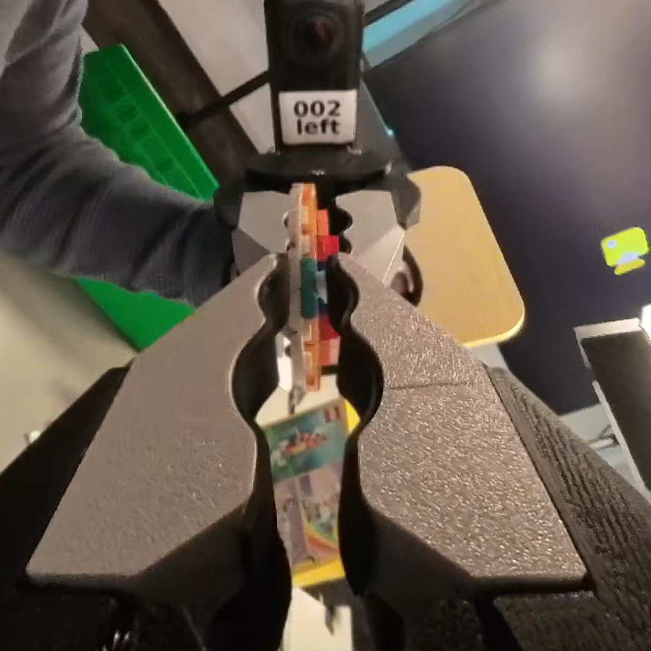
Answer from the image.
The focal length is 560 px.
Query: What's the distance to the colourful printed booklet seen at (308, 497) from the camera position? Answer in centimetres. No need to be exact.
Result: 64 cm
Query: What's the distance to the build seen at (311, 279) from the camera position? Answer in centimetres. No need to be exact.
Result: 15 cm
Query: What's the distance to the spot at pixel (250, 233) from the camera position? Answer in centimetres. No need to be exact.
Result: 21 cm
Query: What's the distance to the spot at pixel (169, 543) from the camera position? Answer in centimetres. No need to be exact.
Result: 7 cm
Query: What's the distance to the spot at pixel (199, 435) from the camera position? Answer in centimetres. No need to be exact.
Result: 8 cm
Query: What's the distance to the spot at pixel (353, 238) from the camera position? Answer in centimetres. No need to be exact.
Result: 20 cm
